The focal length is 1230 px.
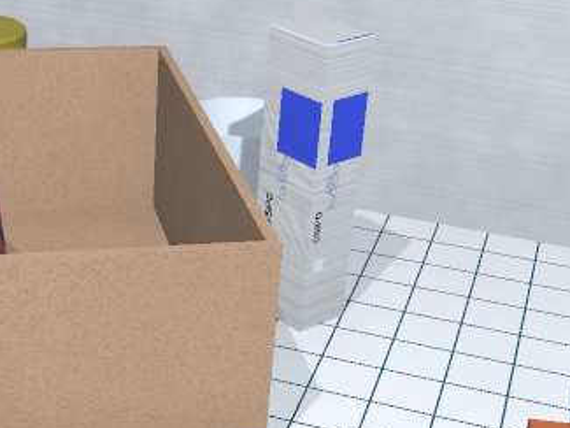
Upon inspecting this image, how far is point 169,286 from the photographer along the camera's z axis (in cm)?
57.0

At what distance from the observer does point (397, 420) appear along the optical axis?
0.668m

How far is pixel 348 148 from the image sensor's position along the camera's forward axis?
27.91 inches

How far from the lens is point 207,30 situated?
123.8 centimetres

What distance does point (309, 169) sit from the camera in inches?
27.54

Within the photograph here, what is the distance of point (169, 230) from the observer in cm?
82.2

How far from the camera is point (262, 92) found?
1.249 metres

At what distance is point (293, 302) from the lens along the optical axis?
739 mm

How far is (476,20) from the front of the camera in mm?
1165
